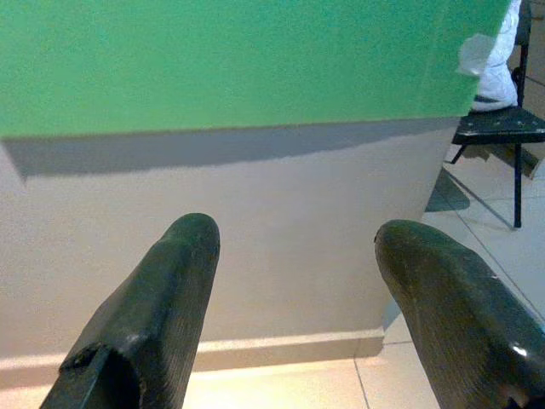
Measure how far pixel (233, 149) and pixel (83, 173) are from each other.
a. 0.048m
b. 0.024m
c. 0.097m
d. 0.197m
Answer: d
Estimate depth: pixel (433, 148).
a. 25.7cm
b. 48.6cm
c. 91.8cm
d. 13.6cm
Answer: b
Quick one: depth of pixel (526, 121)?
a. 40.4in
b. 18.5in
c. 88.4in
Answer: a
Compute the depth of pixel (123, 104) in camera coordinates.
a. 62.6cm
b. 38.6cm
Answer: b
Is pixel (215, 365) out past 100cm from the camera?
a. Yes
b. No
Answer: b
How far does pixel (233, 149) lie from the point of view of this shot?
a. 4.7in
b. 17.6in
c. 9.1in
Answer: b
